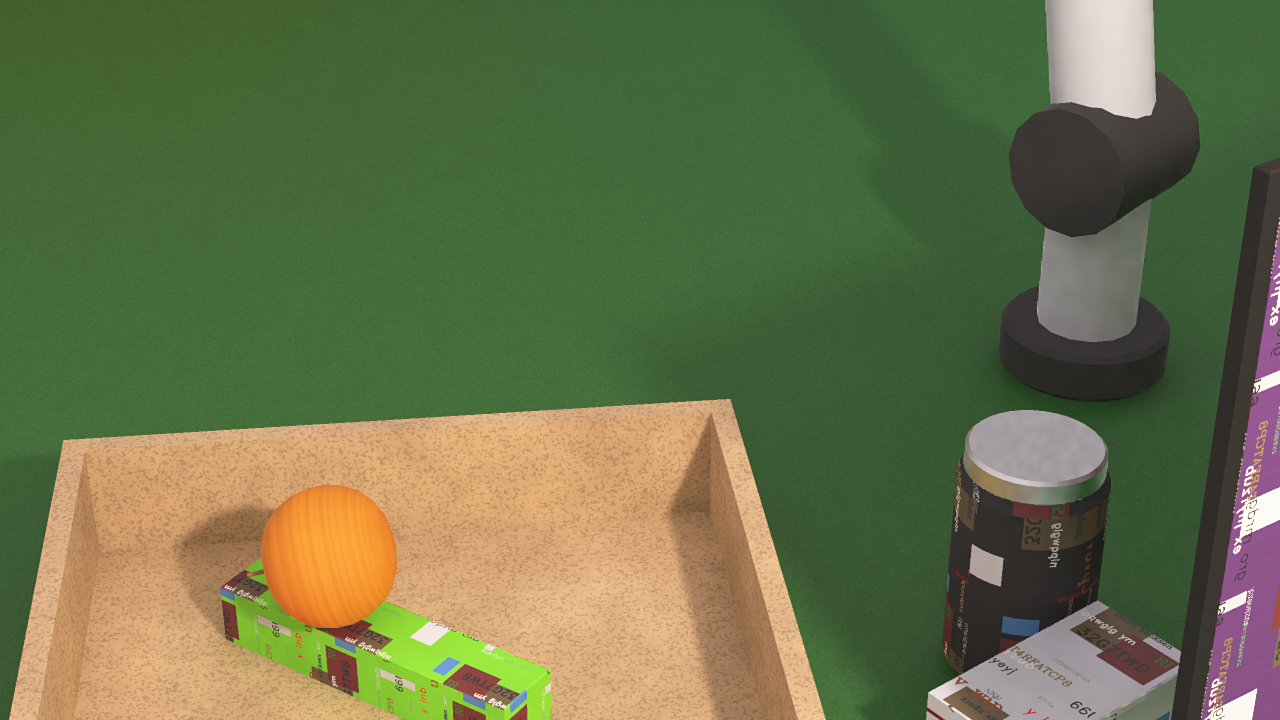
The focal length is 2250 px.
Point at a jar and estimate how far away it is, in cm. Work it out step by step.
Position in the image: (1023, 531)
Endpoints: (1020, 641), (1039, 411)
Size in the image = √((1039 − 1020)² + (641 − 411)²) = 231 px
Physical size ≈ 12.5 cm
Distance from the camera = focal length × physical size / size in the image = 2250 × 12.5 / 231 = 121.8 cm
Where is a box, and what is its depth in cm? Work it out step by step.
Position in the image: (390, 659)
Endpoints: (365, 701), (404, 609)
Size in the image = √((404 − 365)² + (701 − 609)²) = 100 px
Physical size ≈ 5.4 cm
Distance from the camera = focal length × physical size / size in the image = 2250 × 5.4 / 100 = 121.5 cm
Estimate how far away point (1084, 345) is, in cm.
151.5
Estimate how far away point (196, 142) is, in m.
1.88
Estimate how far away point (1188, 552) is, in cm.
136.5
